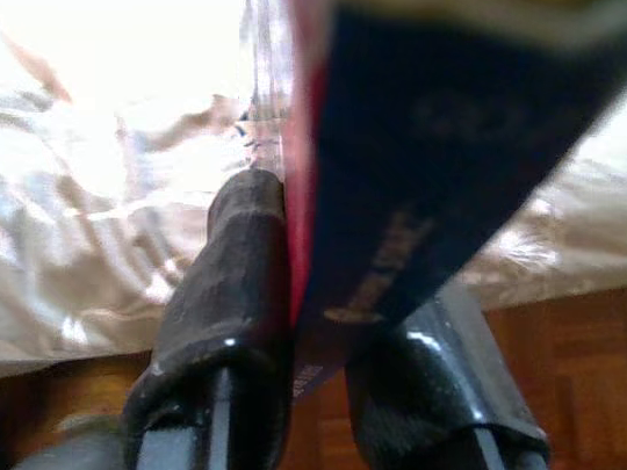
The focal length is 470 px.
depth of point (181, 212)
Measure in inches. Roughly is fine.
about 11 inches
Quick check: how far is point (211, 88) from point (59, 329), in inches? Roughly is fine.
about 7 inches
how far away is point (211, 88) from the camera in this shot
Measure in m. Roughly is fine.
about 0.28 meters
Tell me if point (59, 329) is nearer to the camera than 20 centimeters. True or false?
false
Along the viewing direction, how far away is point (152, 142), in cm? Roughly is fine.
about 27 centimeters
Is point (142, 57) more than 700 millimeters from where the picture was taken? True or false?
false
